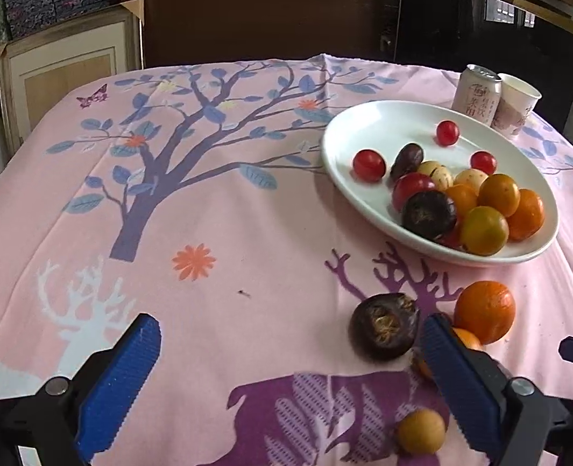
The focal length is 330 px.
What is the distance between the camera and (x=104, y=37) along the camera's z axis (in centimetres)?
84.1

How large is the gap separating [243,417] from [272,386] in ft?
0.085

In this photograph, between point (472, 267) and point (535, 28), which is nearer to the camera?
point (472, 267)

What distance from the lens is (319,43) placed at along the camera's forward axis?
3.270 ft

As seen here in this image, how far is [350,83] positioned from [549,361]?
45.6 centimetres

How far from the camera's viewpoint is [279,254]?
248 mm

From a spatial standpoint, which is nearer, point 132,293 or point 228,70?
point 132,293

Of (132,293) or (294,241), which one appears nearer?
(132,293)

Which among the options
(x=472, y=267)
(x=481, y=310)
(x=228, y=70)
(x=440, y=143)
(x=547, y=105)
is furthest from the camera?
(x=547, y=105)

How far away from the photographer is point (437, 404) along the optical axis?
0.561 feet

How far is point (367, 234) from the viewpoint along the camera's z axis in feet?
0.872

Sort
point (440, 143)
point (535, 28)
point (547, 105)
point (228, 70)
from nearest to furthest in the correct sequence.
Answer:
point (440, 143)
point (228, 70)
point (535, 28)
point (547, 105)

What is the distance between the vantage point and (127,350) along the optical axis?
8.5 centimetres

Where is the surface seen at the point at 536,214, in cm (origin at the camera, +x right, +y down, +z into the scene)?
(21.6, -1.5, 22.6)

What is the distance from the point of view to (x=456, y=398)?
77 millimetres

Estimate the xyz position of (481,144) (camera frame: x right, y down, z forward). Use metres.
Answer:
(0.243, -0.109, 0.350)

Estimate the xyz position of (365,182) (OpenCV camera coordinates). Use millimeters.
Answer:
(73, -47, 300)

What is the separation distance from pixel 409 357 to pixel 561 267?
0.201 metres

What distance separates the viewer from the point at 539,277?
9.28 inches

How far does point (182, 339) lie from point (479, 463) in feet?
0.682

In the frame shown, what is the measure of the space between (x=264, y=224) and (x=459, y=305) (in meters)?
0.161

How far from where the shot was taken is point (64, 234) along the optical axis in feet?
0.820

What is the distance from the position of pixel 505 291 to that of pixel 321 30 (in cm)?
106.6
